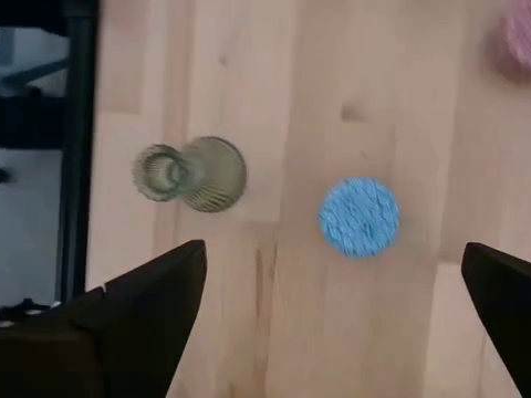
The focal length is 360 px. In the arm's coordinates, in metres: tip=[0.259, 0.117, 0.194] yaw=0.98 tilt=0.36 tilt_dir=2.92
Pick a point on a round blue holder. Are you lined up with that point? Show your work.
Round blue holder: at (358, 216)
Where the gripper would land: (348, 216)
Gap right in the picture ≈ 0.008 m
Gap up in the picture ≈ 0.001 m
Picture right, in the arm's axes = (cos(yaw), sin(yaw)) = (cos(0.98), sin(0.98)) = (0.557, 0.830)
Picture up, in the arm's axes = (-sin(yaw), cos(yaw)) = (-0.830, 0.557)
Move = gap right * picture right + gap up * picture up = 0.008 * (0.557, 0.830) + 0.001 * (-0.830, 0.557) = (0.004, 0.007) m
Goal = tip + move = (0.259, 0.117) + (0.004, 0.007) = (0.263, 0.124) m
Distance to move = sqrt(0.004^2 + 0.007^2) = 0.008 m
Lined up (within 0.02 m)? 0.008 < 0.02, so yes
